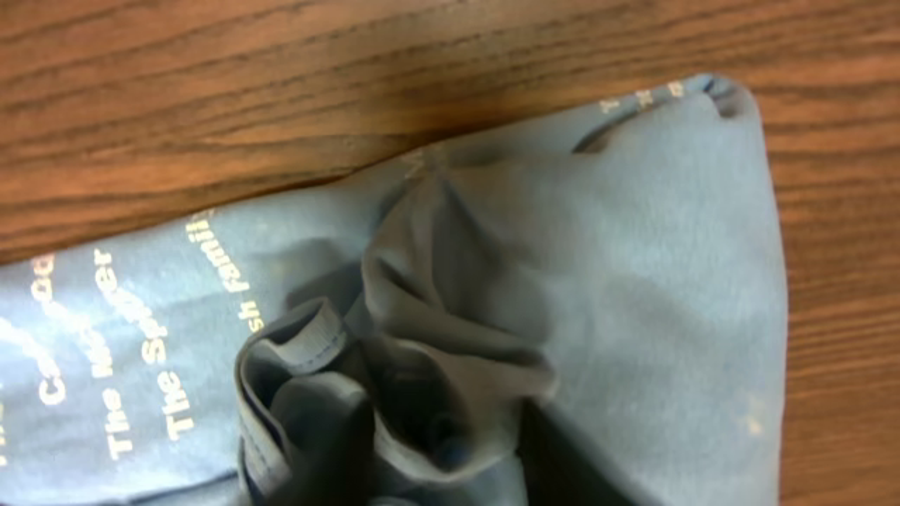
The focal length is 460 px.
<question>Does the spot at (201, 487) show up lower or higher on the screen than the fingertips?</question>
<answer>lower</answer>
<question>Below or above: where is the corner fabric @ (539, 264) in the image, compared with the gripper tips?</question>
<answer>above</answer>
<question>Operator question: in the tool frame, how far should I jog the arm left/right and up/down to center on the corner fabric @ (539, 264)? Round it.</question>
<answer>2 centimetres to the right, 2 centimetres up</answer>
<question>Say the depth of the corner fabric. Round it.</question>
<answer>11 centimetres</answer>
